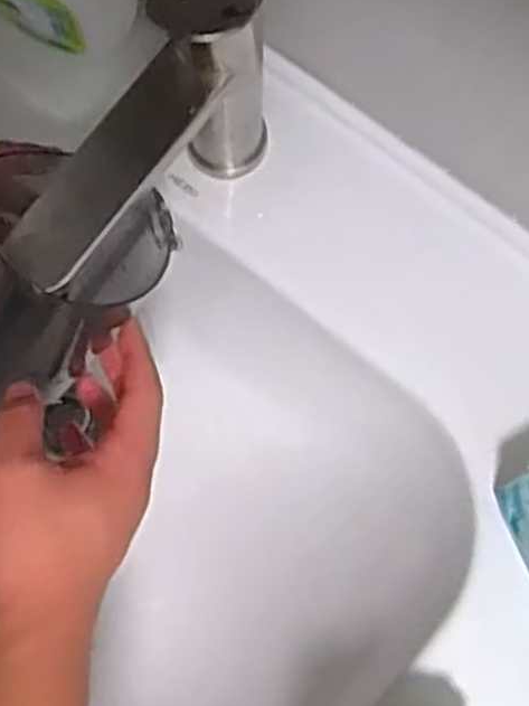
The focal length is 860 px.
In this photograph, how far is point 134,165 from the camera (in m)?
0.43

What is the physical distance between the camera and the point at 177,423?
2.015ft

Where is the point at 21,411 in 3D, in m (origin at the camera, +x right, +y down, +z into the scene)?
(-0.114, 0.027, 0.397)

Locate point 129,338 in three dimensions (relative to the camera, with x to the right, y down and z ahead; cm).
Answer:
(-6.8, -0.7, 43.1)

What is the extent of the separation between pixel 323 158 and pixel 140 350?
7.26 inches

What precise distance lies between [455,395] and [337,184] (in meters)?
0.14

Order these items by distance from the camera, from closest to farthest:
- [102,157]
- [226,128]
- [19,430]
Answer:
1. [19,430]
2. [102,157]
3. [226,128]

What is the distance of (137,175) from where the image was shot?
1.392ft

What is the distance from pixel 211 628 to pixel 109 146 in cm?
30.6

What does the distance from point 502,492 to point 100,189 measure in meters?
0.27

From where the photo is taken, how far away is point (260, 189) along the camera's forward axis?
0.54 meters

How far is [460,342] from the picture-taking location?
20.48 inches

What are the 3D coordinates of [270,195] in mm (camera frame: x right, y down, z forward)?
(3, -96, 537)

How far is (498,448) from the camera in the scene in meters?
0.51

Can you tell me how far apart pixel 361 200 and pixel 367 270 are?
0.04 metres

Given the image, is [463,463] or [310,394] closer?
[463,463]

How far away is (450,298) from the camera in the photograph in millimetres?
522

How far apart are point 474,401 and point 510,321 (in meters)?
0.05

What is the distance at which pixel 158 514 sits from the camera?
1.960ft

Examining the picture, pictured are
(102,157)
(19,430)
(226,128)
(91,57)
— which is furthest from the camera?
(91,57)

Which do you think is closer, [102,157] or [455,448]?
[102,157]

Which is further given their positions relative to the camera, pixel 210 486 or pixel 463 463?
pixel 210 486

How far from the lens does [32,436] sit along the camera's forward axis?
0.39 metres
